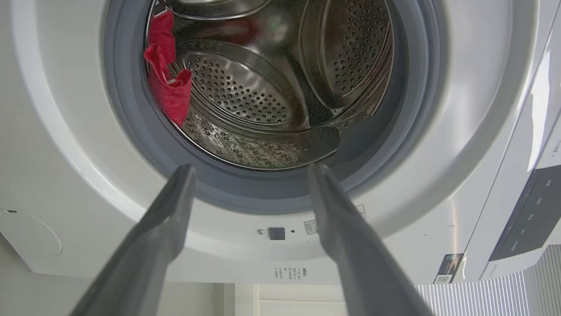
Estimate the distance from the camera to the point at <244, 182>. 40.2 cm
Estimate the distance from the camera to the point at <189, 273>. 44.0 cm
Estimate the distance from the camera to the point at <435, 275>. 42.1 cm
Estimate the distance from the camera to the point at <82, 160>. 33.8 cm
